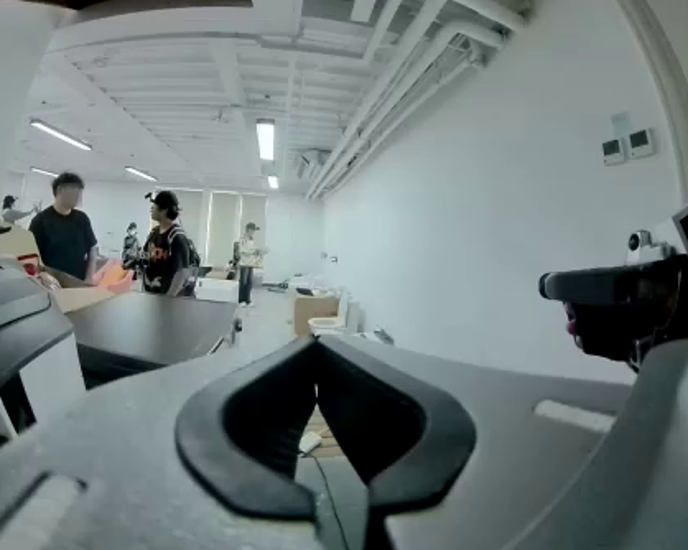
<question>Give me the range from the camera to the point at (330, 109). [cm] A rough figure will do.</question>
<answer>239</answer>
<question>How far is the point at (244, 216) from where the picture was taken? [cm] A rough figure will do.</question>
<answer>470</answer>
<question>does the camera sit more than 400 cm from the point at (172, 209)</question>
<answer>No.</answer>
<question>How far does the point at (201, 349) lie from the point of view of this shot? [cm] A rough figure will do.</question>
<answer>61</answer>
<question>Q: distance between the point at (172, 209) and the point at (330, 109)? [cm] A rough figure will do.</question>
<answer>200</answer>
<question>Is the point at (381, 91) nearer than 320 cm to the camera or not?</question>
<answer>Yes.</answer>
